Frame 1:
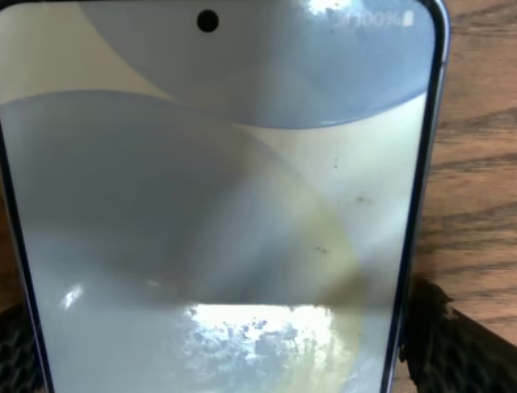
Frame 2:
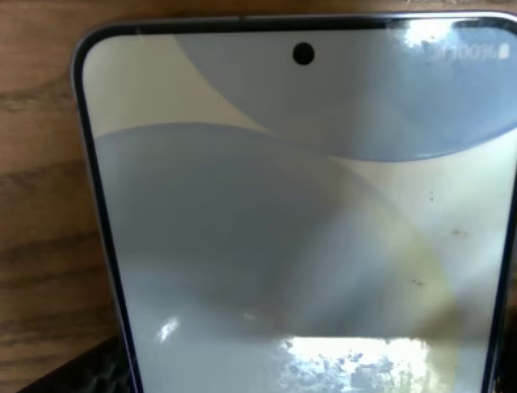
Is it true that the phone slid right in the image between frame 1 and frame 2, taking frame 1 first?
Yes.
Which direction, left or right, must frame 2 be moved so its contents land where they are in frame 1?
Left.
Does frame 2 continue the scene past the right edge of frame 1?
No.
